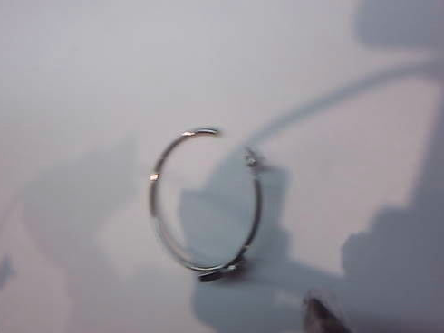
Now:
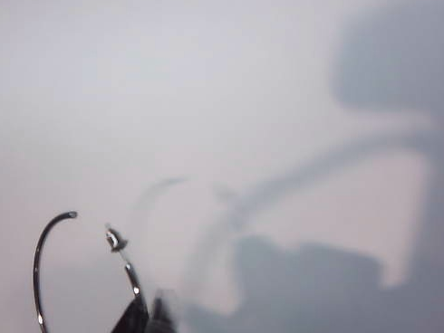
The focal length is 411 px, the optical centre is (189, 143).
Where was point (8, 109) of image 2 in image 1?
[17, 50]
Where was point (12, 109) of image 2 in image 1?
[20, 49]
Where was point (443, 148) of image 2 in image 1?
[372, 25]
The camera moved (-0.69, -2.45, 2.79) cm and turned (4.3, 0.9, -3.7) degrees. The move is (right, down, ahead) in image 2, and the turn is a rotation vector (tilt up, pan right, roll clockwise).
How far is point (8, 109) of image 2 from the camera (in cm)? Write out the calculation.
Same point in image 1: (17, 50)
Lens distortion: small
Corrected for the turn = (17, 50) rotated by (-4.3, -0.9, 3.7) degrees = (17, 70)
Parallax in y = 70 − 109 = -39 px
Pixels from centre = 70 − 143 = -73 px
Depth = (focal length × move down − pixels from centre × move ahead) ÷ parallax = (411 × (-2.45) − (-73) × 2.79) ÷ (-39) = (-1006.95 − (-203.67)) ÷ (-39) = -803.28 ÷ (-39) = 20.6 cm
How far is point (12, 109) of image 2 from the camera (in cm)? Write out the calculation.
Same point in image 1: (20, 49)
Lens distortion: small
Corrected for the turn = (20, 49) rotated by (-4.3, -0.9, 3.7) degrees = (20, 70)
Parallax in y = 70 − 109 = -39 px
Pixels from centre = 70 − 143 = -73 px
Depth = (focal length × move down − pixels from centre × move ahead) ÷ parallax = (411 × (-2.45) − (-73) × 2.79) ÷ (-39) = (-1006.95 − (-203.67)) ÷ (-39) = -803.28 ÷ (-39) = 20.6 cm
